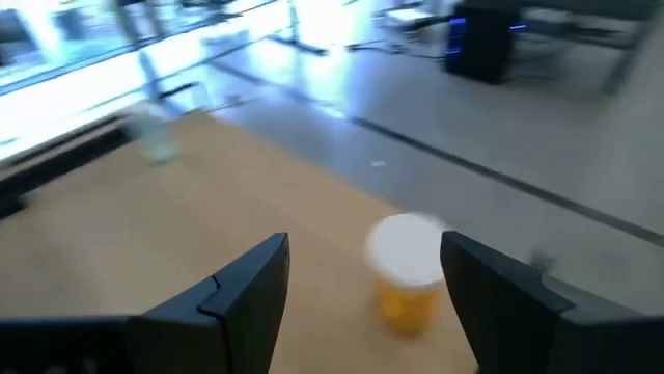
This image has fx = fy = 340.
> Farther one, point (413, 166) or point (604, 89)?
Point (604, 89)
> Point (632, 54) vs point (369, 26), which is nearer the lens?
Point (632, 54)
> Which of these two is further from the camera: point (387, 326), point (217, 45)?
Point (217, 45)
